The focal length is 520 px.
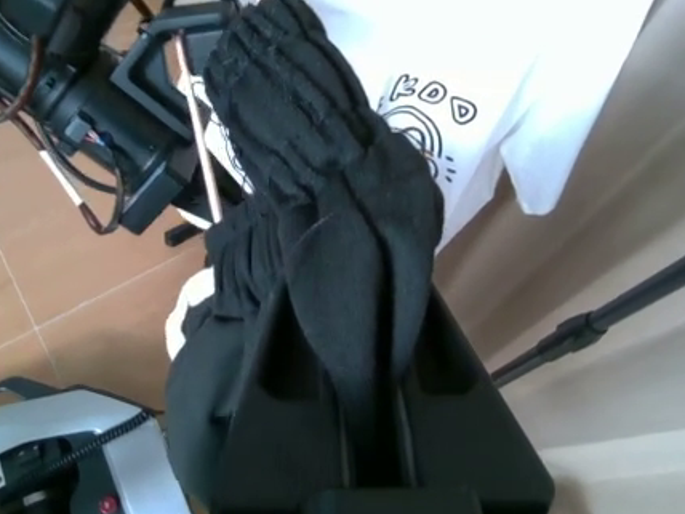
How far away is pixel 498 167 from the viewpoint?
2.453 feet

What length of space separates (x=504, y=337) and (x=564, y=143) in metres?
0.62

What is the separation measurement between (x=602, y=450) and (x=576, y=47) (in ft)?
2.52

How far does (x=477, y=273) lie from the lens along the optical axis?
1.07m

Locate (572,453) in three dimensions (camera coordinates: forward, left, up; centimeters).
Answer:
(108.5, -47.0, -40.5)

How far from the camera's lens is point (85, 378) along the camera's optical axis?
118.0 cm

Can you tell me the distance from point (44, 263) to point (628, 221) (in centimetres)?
129.1

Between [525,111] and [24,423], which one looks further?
[24,423]

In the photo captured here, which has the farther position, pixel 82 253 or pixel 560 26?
pixel 82 253

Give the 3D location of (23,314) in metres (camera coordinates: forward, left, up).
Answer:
(1.214, 0.792, -0.143)

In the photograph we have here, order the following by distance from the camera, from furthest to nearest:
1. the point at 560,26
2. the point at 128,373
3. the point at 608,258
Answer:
1. the point at 128,373
2. the point at 608,258
3. the point at 560,26

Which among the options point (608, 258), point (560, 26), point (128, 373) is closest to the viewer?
point (560, 26)

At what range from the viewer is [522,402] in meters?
1.19

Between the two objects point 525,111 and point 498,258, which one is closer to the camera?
point 525,111

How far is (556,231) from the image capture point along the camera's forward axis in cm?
87.6

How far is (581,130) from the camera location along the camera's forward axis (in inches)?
23.99

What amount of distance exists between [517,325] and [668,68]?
0.64 m

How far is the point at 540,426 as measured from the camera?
1.16 m

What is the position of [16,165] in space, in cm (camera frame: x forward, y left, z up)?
(138.3, 92.2, 25.8)

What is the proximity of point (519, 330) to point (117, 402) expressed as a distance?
0.82m

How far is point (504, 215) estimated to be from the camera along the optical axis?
90.6 centimetres

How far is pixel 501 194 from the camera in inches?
34.53

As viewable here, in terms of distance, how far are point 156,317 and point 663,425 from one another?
107.6 cm
